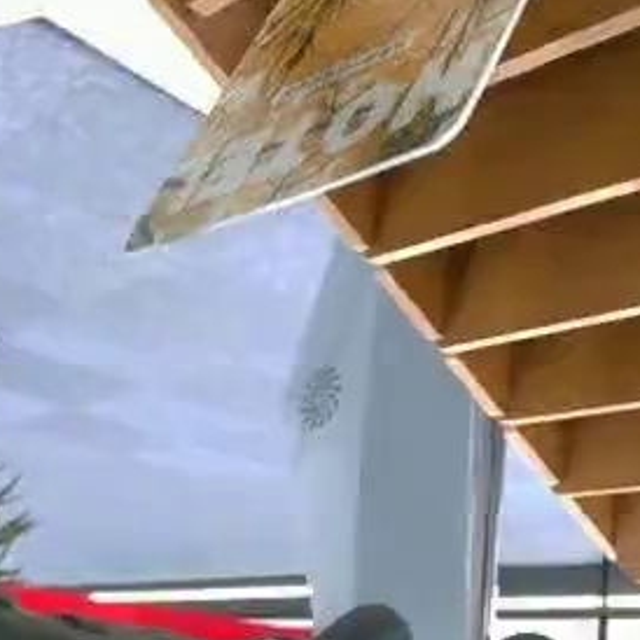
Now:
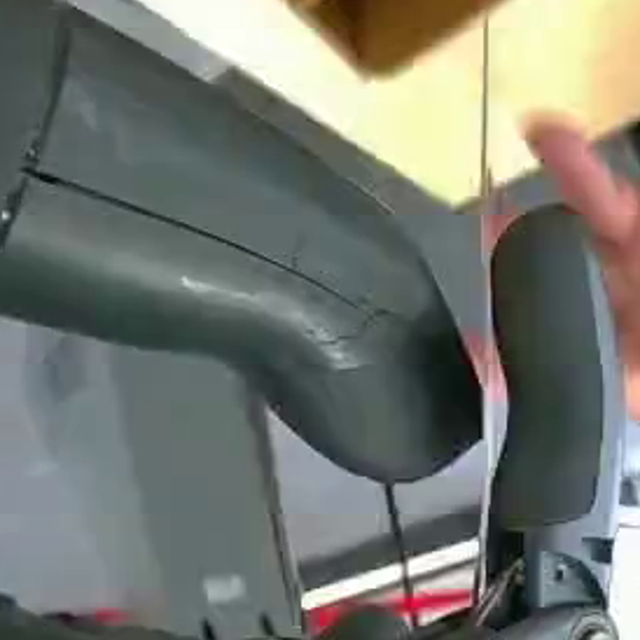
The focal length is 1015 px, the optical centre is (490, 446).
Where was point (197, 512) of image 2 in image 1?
[407, 568]
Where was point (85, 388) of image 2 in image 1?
[334, 421]
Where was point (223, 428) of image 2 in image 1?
[452, 489]
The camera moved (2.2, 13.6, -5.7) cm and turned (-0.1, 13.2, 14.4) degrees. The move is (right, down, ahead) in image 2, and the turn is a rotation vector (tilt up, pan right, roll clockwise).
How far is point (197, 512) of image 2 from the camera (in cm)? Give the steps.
In image 1: (407, 568)
Lens distortion: small
With the camera's turn undone = (407, 568) rotated by (0.1, -13.2, -14.4) degrees = (200, 619)
Shift in y = 619 - 512 = 107 px
Pixels from centre = 619 - 446 = 173 px
Depth = (focal length * move down - pixels from centre * move ahead) / shift = (1015 * 13.6 - 173 * (-5.7)) / 107 = (13804 - (-986.1)) / 107 = 14790.1 / 107 = 138.2 cm
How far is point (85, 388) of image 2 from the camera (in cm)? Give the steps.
In image 1: (334, 421)
Lens distortion: small
With the camera's turn undone = (334, 421) rotated by (0.1, -13.2, -14.4) degrees = (82, 490)
Shift in y = 490 - 388 = 102 px
Pixels from centre = 490 - 446 = 44 px
Depth = (focal length * move down - pixels from centre * move ahead) / shift = (1015 * 13.6 - 44 * (-5.7)) / 102 = (13804 - (-250.8)) / 102 = 14054.8 / 102 = 137.8 cm
